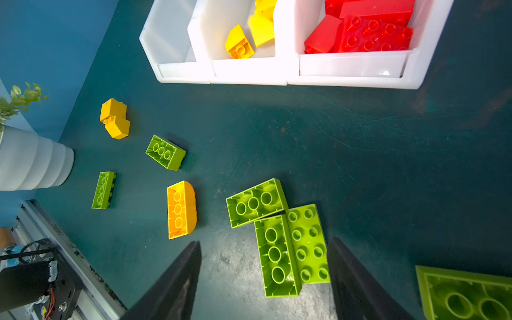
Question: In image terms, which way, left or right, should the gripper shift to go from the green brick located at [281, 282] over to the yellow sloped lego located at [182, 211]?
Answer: left

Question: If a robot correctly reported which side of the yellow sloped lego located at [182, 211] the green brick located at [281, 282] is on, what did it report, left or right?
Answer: right

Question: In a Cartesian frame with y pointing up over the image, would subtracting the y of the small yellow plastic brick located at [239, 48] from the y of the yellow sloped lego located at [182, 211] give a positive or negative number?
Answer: negative

